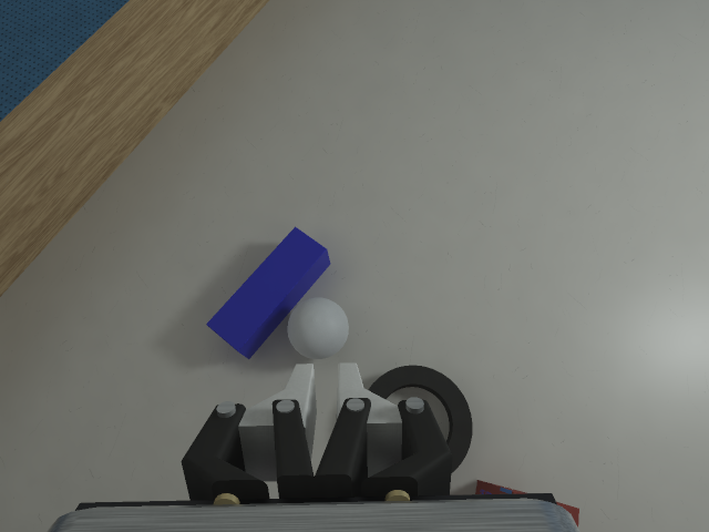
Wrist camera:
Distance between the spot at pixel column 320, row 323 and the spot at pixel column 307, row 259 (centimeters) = 8.4
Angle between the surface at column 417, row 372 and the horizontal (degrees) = 0
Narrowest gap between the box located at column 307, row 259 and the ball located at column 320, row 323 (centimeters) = 1.5
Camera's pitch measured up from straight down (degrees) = 23
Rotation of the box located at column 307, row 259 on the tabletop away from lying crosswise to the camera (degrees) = 52
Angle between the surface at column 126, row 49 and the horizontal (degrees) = 90
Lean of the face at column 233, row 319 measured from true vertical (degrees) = 90
